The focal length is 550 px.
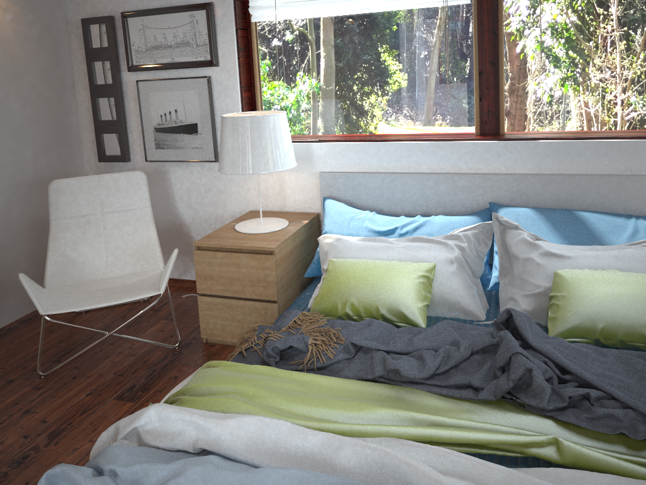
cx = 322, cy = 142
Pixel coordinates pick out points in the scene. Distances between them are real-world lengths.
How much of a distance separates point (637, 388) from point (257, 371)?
1.06 meters

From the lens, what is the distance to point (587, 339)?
1.88 m

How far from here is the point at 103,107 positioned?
3.45 m

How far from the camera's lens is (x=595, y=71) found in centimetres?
265

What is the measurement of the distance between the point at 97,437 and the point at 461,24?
2427 millimetres

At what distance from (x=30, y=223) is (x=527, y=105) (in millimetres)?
2847

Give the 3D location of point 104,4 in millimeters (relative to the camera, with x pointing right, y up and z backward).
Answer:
(-1341, 848, -3378)

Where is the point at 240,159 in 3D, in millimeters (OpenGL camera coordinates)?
(-398, -81, -2639)

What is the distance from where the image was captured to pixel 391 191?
2893 millimetres

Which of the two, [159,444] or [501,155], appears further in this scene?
[501,155]

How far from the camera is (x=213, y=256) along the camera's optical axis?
2.61 m

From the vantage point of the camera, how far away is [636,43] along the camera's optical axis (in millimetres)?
2577

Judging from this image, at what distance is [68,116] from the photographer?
3482mm

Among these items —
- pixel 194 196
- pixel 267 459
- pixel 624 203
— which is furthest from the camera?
pixel 194 196

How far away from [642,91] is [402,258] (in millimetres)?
1405

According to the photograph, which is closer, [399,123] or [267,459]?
[267,459]

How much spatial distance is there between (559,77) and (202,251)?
1933mm

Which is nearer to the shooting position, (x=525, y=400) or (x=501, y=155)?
(x=525, y=400)

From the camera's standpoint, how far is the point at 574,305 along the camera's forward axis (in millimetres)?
1922

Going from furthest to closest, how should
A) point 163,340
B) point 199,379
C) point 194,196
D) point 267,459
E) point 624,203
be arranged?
1. point 194,196
2. point 163,340
3. point 624,203
4. point 199,379
5. point 267,459

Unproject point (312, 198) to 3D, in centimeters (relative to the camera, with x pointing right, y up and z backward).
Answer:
(-6, -31, -309)

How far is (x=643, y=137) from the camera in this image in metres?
2.51

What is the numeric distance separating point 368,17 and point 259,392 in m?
2.03
